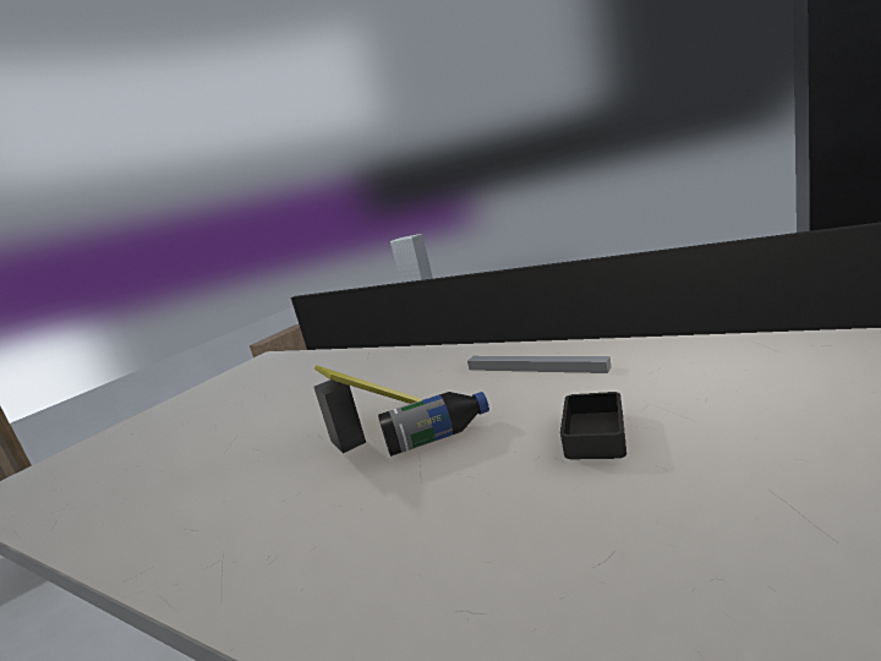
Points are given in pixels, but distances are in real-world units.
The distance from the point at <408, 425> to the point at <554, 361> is 29cm.
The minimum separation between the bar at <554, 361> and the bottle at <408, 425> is 16cm.
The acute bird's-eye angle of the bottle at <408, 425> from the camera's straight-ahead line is 78 degrees.
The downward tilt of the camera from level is 15 degrees.
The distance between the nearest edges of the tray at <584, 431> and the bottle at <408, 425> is 10cm.
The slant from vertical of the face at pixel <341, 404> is 0 degrees.
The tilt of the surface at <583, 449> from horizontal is 90 degrees.
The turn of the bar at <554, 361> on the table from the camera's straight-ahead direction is 54 degrees.
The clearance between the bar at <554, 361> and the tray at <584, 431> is 13cm.
